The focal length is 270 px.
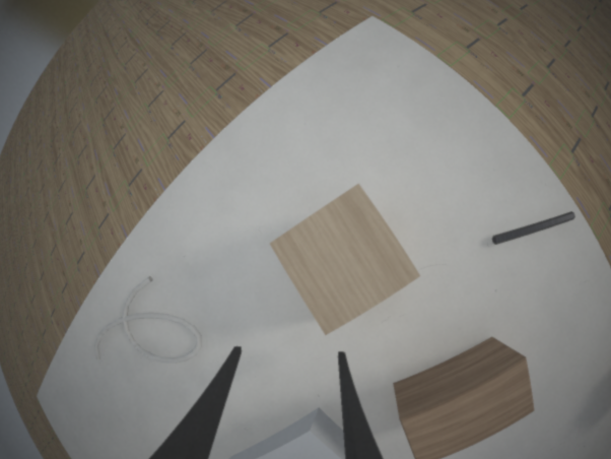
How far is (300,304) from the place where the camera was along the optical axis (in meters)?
0.15

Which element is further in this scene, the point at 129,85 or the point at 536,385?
the point at 129,85

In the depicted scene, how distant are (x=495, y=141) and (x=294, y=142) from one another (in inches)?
5.15

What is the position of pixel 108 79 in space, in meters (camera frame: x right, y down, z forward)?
(-1.358, -1.031, 1.316)

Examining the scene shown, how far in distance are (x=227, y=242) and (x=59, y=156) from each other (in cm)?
219.6

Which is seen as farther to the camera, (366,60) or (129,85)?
(129,85)

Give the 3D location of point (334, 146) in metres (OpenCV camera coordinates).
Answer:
(0.018, -0.050, 0.160)

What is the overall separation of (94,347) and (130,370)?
0.166 feet

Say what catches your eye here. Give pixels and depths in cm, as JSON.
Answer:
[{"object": "block", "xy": [344, 259], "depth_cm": 10.6}]

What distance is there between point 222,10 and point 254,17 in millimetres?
274

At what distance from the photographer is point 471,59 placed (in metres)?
0.81

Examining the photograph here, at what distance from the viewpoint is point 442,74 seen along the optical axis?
149 millimetres

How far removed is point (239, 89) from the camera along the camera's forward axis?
3.334ft

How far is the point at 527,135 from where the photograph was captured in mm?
734

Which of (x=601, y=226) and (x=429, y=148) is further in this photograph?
(x=601, y=226)

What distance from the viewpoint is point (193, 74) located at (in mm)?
1098

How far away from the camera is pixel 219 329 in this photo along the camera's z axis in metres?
0.16

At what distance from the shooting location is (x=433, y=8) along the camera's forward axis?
86.8 centimetres
